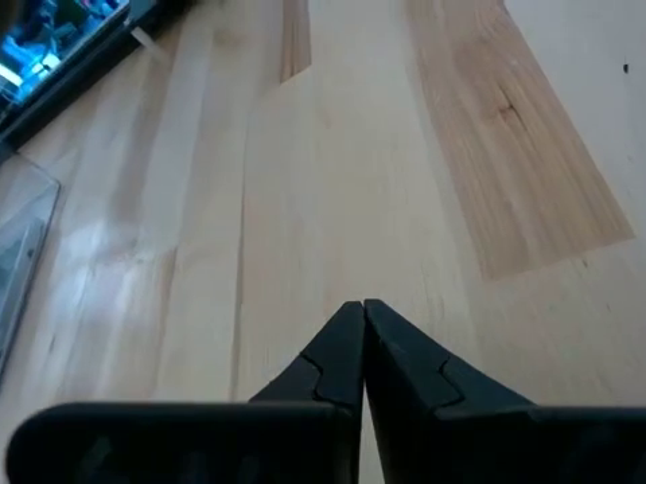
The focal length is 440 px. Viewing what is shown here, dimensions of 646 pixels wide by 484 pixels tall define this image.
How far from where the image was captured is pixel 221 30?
34.1 cm

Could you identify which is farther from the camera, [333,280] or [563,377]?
[333,280]

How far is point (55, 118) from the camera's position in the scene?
20.47 inches

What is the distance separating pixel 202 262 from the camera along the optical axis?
0.21 m

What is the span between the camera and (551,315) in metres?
0.12

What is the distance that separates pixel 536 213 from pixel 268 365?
4.17 inches

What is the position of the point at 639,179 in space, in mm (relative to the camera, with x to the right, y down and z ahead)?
(87, -17, 118)

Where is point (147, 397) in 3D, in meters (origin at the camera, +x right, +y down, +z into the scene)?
(-0.079, 0.070, 0.195)

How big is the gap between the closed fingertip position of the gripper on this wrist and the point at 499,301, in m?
0.04

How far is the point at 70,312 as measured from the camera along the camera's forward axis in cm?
27.4

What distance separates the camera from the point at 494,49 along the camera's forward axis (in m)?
0.17

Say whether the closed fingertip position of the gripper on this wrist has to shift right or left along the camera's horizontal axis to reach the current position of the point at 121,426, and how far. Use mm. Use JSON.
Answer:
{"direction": "left", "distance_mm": 27}

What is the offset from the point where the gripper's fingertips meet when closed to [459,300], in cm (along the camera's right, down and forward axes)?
(3.0, -0.3, 2.0)

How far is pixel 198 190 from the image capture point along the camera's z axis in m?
0.25

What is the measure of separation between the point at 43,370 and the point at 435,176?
25.2 cm

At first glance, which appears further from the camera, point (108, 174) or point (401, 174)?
point (108, 174)

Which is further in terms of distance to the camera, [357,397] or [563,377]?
[563,377]

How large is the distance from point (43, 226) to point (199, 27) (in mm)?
218

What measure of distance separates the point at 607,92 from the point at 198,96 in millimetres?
256

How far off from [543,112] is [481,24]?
2.30 inches

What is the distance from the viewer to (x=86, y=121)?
1.450ft

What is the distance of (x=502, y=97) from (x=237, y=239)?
0.13m

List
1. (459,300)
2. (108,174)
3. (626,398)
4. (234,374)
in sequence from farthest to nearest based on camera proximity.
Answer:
(108,174)
(234,374)
(459,300)
(626,398)

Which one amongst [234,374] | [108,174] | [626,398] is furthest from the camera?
[108,174]

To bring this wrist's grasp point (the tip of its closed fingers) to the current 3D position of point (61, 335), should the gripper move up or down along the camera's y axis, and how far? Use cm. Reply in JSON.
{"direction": "down", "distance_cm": 3.8}

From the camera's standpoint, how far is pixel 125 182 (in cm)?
31.4

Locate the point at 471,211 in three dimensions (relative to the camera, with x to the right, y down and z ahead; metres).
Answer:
(0.048, -0.010, 0.140)
